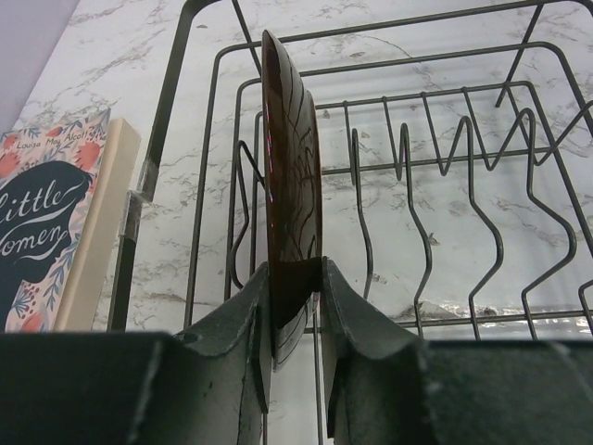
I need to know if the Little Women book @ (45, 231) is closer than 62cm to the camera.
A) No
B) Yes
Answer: B
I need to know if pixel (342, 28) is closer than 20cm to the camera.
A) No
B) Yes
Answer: A
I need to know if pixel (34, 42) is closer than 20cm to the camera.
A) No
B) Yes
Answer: A
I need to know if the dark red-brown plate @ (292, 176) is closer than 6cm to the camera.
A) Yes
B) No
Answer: B
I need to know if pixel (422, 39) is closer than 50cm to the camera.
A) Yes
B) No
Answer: A
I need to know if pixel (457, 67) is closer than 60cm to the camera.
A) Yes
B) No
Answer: A
